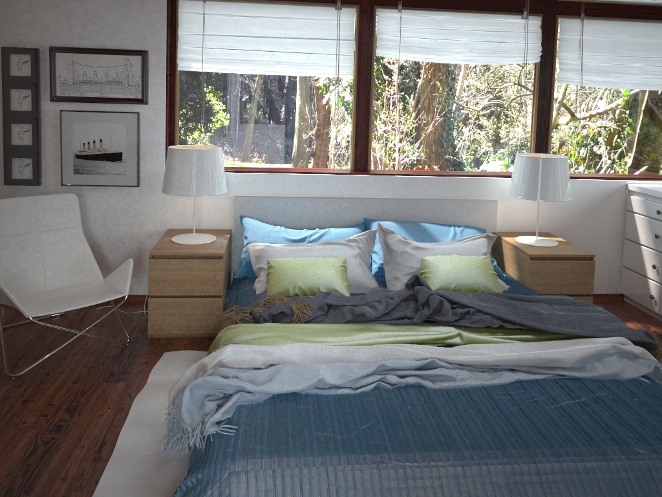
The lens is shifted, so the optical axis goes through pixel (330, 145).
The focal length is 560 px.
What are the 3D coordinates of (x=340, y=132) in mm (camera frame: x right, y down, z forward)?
(68, -99, 4080)

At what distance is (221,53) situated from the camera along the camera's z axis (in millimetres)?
3903

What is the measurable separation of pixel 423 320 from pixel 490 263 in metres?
0.90

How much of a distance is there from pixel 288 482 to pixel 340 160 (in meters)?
2.58

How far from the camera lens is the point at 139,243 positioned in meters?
3.86

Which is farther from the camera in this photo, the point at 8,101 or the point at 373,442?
the point at 8,101

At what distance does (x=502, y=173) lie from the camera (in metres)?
4.20

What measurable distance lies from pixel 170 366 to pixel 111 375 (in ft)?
0.94

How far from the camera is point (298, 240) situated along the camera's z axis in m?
3.63

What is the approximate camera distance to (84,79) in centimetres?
371

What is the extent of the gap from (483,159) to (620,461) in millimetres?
2567

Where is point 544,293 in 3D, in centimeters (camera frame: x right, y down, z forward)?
(132, 91, 350)

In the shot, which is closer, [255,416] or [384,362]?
[255,416]

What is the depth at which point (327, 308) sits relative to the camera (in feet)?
9.04

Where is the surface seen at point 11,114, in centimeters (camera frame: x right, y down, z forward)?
(-207, -21, 366)

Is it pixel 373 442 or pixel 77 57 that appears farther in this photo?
pixel 77 57

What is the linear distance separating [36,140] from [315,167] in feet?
6.13

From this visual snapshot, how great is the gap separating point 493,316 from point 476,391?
53 cm

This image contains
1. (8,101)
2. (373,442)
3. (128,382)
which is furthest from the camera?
(8,101)

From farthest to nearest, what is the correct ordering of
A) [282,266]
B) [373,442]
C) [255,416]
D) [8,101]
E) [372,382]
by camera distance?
[8,101]
[282,266]
[372,382]
[255,416]
[373,442]

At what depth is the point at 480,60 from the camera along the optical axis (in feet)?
13.5

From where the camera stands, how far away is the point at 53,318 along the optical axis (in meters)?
3.54

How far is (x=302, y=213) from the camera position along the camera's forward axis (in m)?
3.92
